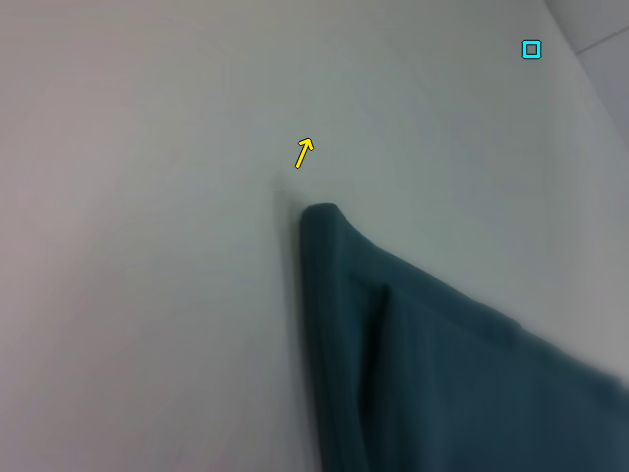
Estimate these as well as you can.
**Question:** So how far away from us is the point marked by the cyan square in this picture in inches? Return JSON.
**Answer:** {"estimate_in": 28.5}

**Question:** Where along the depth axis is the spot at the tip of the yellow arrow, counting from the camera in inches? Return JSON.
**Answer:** {"estimate_in": 10.4}

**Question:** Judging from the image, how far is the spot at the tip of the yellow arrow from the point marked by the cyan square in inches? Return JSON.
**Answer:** {"estimate_in": 22.2}

